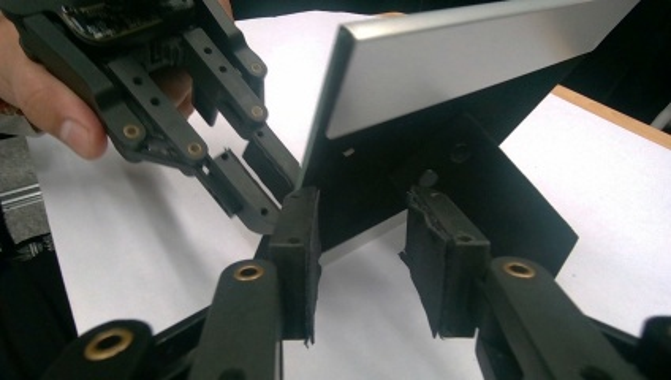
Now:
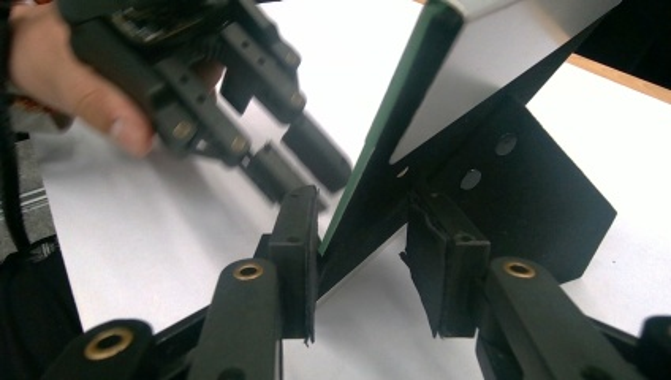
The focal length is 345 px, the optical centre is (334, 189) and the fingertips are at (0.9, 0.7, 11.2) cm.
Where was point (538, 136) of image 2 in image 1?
[492, 152]
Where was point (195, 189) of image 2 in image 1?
[166, 201]
